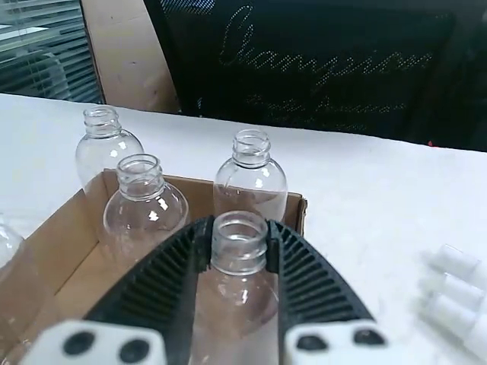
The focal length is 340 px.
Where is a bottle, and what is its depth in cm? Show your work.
Position in the image: (251, 184)
Endpoints: (218, 171), (284, 176)
Size in pixels = sqrt((284 - 218)^2 + (176 - 171)^2) = 66 px
Actual size ≈ 3.5 cm
Depth = focal length * actual size / size in pixels = 340 * 3.5 / 66 = 18.0 cm
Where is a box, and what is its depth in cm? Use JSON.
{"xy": [73, 264], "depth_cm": 23.8}
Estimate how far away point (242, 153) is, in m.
0.17
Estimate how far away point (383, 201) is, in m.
0.32
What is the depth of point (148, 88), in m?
1.29
